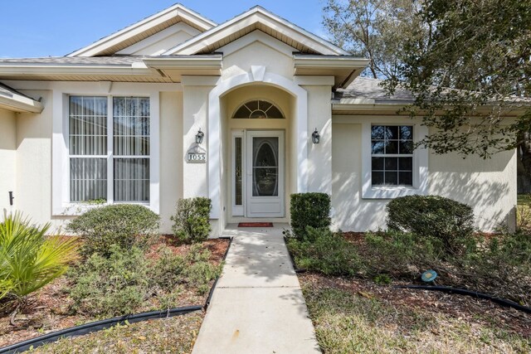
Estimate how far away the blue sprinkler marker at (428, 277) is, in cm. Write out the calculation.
Opposite edges: (420, 276), (437, 276)
Actual size parallel to the image plane ≈ 25.9 cm
Size in pixels = 437 − 420 = 17 px
Focal length ≈ 280 px
Distance from the camera = focal length × actual size ÷ size in pixels = 280 × 25.9 ÷ 17 = 426.6 cm
